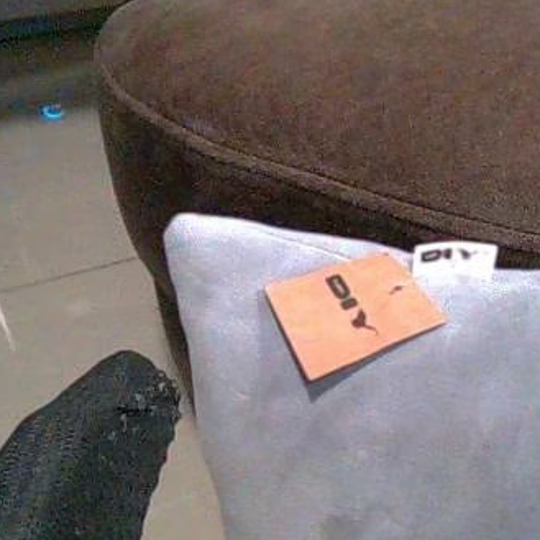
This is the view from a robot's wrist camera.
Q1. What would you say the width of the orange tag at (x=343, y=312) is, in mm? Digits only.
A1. 51

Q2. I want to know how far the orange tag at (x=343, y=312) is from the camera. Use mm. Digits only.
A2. 238

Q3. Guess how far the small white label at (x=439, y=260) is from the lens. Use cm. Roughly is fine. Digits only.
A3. 25

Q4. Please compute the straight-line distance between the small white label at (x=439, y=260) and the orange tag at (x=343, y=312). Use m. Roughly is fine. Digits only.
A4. 0.04

